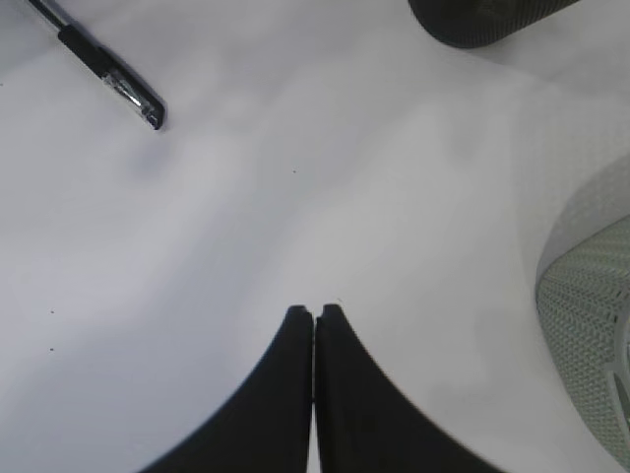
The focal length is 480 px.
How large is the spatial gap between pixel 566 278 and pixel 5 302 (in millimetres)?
321

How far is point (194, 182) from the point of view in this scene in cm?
28.1

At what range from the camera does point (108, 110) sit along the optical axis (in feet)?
0.89

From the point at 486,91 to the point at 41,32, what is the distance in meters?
0.26

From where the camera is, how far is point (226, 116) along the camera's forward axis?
0.922ft

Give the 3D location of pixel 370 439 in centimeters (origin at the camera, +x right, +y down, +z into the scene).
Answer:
(0.7, 3.0, 6.6)

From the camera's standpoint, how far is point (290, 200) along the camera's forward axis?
0.953 feet

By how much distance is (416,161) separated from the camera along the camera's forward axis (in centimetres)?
30.0

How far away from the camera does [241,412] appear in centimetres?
7.3

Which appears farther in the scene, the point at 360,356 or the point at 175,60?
the point at 175,60

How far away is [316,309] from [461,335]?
9.7 centimetres

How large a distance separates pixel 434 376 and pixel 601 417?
0.09m

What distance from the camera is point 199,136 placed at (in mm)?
280

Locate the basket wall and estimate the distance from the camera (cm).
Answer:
(590, 335), 25.4 cm

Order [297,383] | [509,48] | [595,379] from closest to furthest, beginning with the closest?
[297,383] < [595,379] < [509,48]

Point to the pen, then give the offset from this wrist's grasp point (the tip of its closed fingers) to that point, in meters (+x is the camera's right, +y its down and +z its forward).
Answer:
[108,78], offset (-0.112, -0.101, 0.142)

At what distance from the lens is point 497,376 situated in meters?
0.32

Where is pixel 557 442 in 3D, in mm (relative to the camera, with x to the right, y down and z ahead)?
(164, 153, 331)
